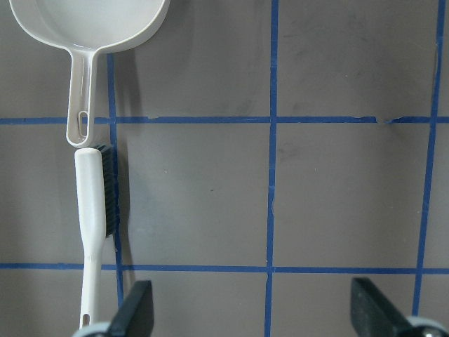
Question: Q: fingertip offset to the white brush handle at (88, 158) in gripper frame? Use centimeters.
Answer: Left by 20.4 centimetres, up by 4.5 centimetres and forward by 29.4 centimetres

Question: If we only count the gripper's forward direction, how far is the dustpan handle at (81, 96) from the fingertips? Use centimeters.
Answer: 31.0 centimetres

Question: How should I move, left or right, to get my gripper in line with the dustpan handle at (81, 96)?
Answer: Left

